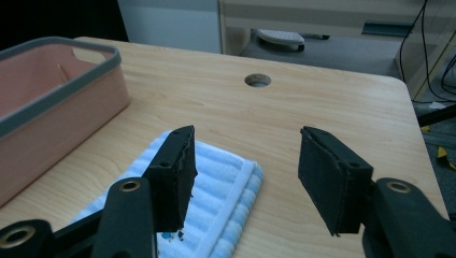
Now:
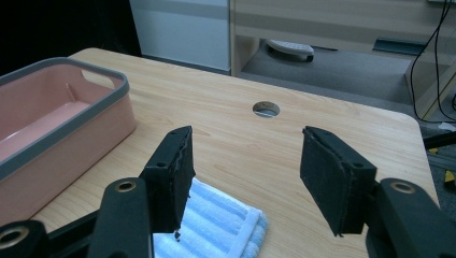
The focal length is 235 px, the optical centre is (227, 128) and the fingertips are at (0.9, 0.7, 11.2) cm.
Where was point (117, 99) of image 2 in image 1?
[109, 69]
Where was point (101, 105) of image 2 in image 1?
[92, 75]
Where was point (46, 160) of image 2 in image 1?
[43, 125]
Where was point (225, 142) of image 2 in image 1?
[219, 110]
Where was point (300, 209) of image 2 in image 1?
[294, 162]
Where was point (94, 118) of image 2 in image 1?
[86, 87]
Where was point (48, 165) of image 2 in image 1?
[45, 130]
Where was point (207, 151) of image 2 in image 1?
[201, 118]
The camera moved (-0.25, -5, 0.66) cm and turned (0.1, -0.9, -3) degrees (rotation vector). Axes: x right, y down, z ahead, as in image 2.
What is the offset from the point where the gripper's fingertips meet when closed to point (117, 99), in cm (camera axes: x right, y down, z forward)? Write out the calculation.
In image 1: (109, 69)
Lens distortion: small
With the camera's turn undone = (109, 69) rotated by (-0.1, 0.9, 3) degrees = (117, 64)
Parallax in y = 64 - 99 = -35 px
Pixels from centre = 64 - 128 = -64 px
Depth = (focal length * move down - pixels from centre * move ahead) / parallax = (235 * (-5) - (-64) * 0.66) / (-35) = (-1175 - (-42.24)) / (-35) = -1132.76 / (-35) = 32.4 cm
Right of the camera ~ -15.3 cm
Down from the camera ~ -4.1 cm
Offset = (right, down, depth) - fingertips = (-15.3, -4.1, 32.4) - (0.9, 0.7, 11.2) = (-16.2, -4.8, 21.2) cm
Would closing now pinch that exact spot? no
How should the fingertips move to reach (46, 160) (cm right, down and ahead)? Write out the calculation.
In image 1: (43, 125)
Lens distortion: small
With the camera's turn undone = (43, 125) rotated by (-0.1, 0.9, 3) degrees = (49, 116)
Parallax in y = 116 - 160 = -44 px
Pixels from centre = 116 - 128 = -12 px
Depth = (focal length * move down - pixels from centre * move ahead) / parallax = (235 * (-5) - (-12) * 0.66) / (-44) = (-1175 - (-7.92)) / (-44) = -1167.08 / (-44) = 26.5 cm
Right of the camera ~ -20.6 cm
Down from the camera ~ 3.7 cm
Offset = (right, down, depth) - fingertips = (-20.6, 3.7, 26.5) - (0.9, 0.7, 11.2) = (-21.5, 3.0, 15.3) cm
Would closing now pinch that exact spot? no
